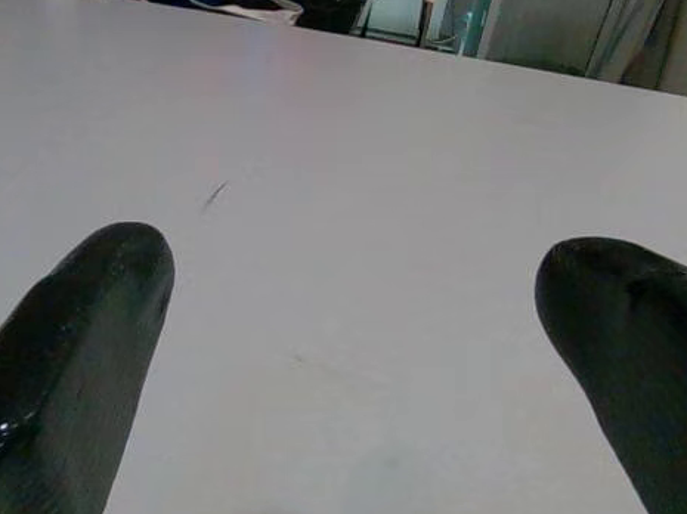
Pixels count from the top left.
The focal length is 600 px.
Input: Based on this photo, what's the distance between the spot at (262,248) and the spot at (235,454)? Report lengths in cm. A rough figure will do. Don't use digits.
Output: Ten centimetres
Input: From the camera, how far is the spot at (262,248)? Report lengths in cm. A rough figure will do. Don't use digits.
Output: Twenty-four centimetres
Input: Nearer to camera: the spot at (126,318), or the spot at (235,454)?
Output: The spot at (126,318)
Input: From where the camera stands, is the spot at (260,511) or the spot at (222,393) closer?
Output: The spot at (260,511)
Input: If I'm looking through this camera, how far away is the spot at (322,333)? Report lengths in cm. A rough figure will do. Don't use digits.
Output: Twenty centimetres
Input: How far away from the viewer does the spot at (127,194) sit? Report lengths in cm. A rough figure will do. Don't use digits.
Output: Twenty-six centimetres
